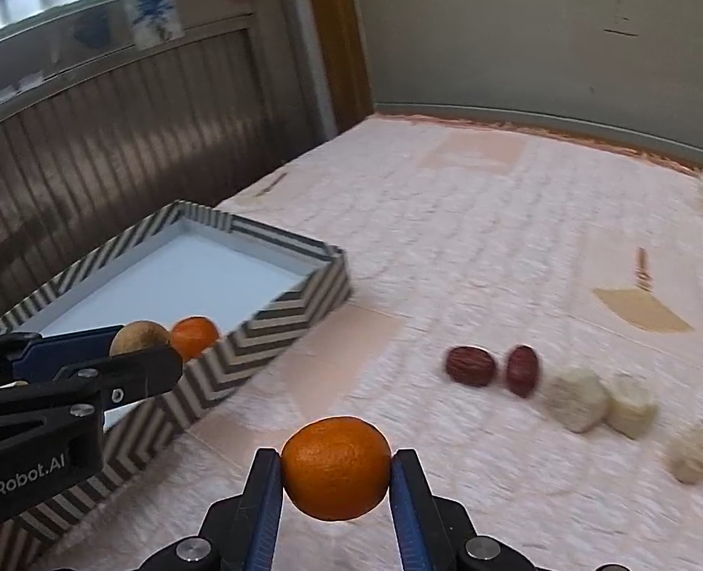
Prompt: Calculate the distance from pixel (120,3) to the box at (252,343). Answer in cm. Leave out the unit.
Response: 49

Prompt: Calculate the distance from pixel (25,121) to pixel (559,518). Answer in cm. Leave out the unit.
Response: 58

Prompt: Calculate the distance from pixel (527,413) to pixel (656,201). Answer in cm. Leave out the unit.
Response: 32

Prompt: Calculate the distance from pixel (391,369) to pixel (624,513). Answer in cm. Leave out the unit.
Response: 14

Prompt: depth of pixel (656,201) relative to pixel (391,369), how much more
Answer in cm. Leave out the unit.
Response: 13

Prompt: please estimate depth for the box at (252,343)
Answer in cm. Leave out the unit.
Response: 24

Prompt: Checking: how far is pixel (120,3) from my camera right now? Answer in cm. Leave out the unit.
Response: 43

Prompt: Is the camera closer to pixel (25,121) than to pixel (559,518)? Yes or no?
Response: No

